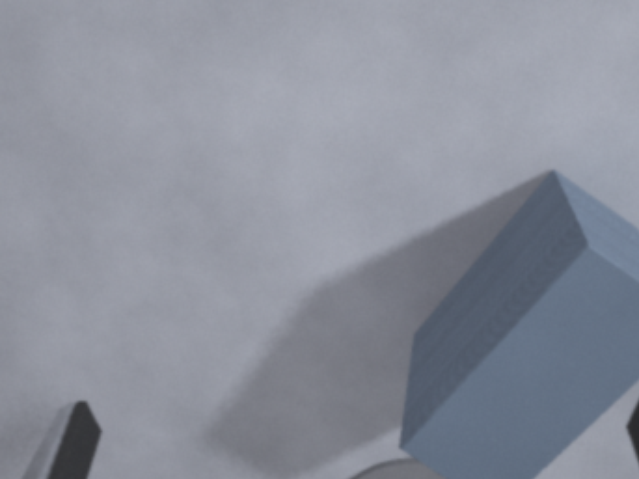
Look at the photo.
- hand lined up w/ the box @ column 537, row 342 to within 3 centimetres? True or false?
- false
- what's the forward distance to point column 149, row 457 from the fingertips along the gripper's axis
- around 10.1 centimetres
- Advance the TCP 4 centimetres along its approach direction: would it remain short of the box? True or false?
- true
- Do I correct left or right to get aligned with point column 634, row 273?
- right
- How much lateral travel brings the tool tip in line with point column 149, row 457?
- 9.7 centimetres left
